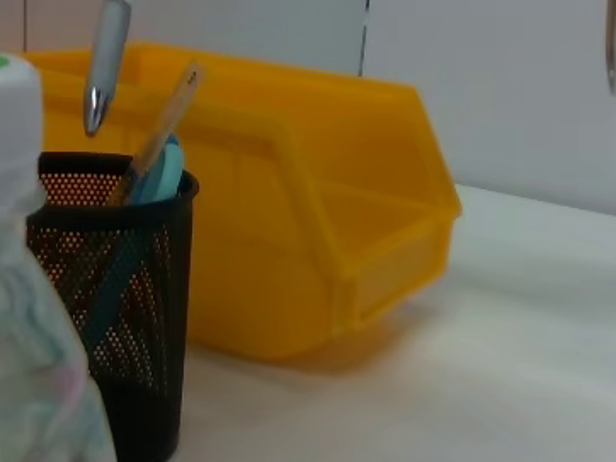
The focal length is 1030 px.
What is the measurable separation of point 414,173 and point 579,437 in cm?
16.8

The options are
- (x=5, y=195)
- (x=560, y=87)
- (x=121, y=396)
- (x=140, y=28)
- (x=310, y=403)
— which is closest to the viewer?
(x=5, y=195)

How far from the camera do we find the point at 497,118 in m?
0.854

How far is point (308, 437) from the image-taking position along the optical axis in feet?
1.383

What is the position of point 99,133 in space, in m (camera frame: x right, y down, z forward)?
(-0.098, -0.046, 0.485)

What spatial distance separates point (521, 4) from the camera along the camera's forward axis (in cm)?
82.4

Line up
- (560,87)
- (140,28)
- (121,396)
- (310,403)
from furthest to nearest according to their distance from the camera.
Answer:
1. (560,87)
2. (140,28)
3. (310,403)
4. (121,396)

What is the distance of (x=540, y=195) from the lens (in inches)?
33.66

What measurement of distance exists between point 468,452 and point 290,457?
2.92 inches

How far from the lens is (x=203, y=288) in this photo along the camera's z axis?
18.99 inches

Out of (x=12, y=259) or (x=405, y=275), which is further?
(x=405, y=275)

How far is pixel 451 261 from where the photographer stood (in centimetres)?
66.7

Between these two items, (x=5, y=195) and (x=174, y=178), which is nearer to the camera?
(x=5, y=195)

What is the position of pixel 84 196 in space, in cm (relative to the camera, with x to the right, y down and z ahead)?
(-8.9, -1.4, 41.1)

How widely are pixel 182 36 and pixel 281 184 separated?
260mm

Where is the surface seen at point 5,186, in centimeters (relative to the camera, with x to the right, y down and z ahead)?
(-3.9, -0.6, 13.2)

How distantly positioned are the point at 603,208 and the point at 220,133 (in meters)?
0.476

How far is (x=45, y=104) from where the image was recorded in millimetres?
497

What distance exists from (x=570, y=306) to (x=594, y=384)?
110mm

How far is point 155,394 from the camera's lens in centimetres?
37.8

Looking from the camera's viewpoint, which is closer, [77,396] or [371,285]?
[77,396]

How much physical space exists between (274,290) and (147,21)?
245mm

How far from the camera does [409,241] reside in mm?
495
